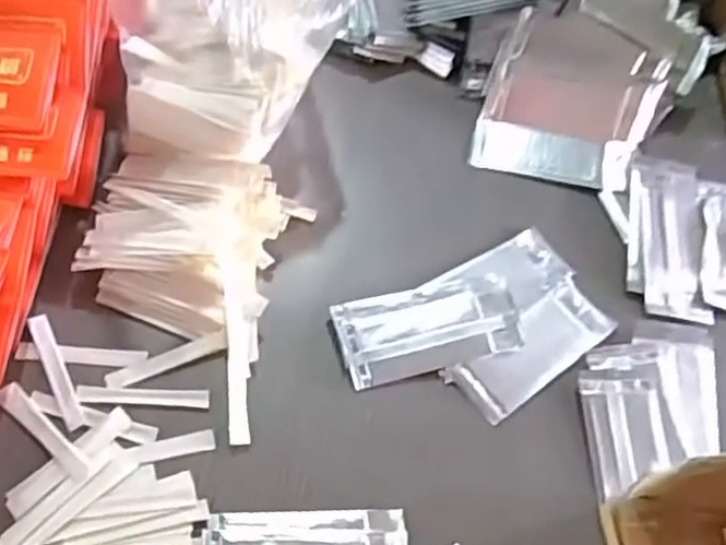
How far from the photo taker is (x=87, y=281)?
50.0cm

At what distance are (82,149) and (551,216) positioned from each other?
0.365 metres

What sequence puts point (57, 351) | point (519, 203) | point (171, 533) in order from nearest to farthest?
point (171, 533)
point (57, 351)
point (519, 203)

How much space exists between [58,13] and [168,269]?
199 mm

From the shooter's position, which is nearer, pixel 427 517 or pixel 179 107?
pixel 427 517

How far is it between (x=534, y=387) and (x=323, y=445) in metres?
0.153

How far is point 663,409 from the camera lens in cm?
52.1

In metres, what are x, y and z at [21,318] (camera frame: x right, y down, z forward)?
(-0.234, 0.031, 0.455)

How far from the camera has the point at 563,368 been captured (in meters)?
0.526

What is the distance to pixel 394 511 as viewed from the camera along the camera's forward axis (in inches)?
17.77

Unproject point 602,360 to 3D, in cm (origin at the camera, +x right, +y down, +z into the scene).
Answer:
(16.2, 6.5, 53.1)

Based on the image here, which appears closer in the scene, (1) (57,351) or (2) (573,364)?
(1) (57,351)

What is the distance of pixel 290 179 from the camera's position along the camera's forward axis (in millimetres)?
593

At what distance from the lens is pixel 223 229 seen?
1.659 ft

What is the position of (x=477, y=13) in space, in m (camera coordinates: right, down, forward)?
(0.088, -0.210, 0.646)

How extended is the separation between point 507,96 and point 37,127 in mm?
375

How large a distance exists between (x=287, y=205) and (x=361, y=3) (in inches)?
8.41

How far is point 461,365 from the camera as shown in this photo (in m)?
0.509

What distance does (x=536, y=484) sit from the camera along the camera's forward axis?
0.483 metres

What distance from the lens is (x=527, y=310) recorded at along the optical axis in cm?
53.6

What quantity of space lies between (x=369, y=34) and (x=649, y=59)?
0.727ft

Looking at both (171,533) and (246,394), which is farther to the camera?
(246,394)

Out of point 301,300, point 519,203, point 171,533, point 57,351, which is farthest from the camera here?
point 519,203
